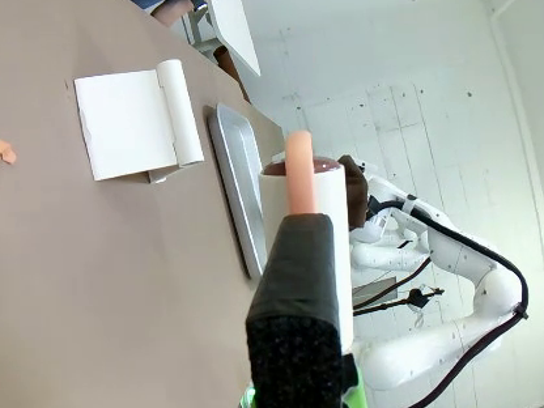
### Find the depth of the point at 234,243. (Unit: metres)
Roughly 0.84 m.

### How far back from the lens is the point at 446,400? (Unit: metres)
3.86 m from the camera.

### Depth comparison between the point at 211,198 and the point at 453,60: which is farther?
The point at 453,60 lies farther out.

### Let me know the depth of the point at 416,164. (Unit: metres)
Somewhere near 3.84 m.

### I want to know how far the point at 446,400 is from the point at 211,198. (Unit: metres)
Roughly 3.94 m in a straight line.

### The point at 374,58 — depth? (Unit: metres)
Looks like 3.86 m.

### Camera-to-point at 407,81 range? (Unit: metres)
3.81 m from the camera.

